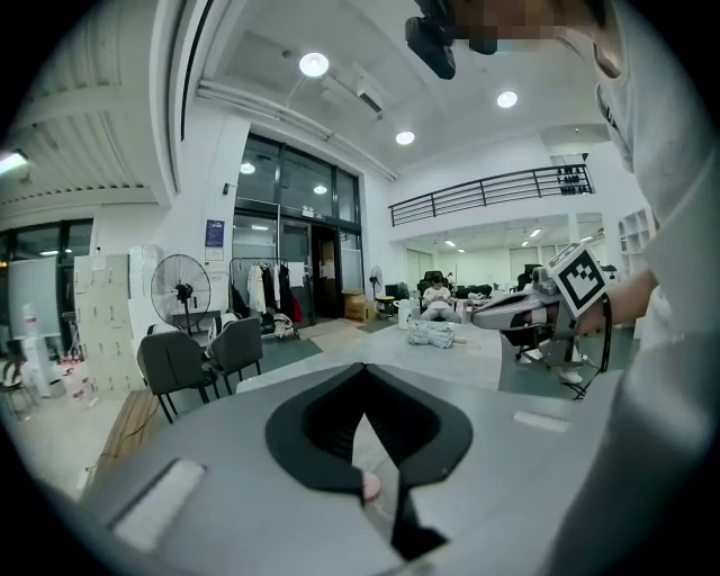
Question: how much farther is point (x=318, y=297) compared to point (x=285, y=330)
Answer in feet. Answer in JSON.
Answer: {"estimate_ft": 6.5}

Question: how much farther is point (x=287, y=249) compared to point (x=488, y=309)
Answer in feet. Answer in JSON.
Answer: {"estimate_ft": 10.7}

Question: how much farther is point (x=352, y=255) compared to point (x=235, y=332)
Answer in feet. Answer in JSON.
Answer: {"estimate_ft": 13.0}

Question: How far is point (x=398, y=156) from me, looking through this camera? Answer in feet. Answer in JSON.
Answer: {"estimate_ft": 16.3}

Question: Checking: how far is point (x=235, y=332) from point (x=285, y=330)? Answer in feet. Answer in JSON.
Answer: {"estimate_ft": 6.2}

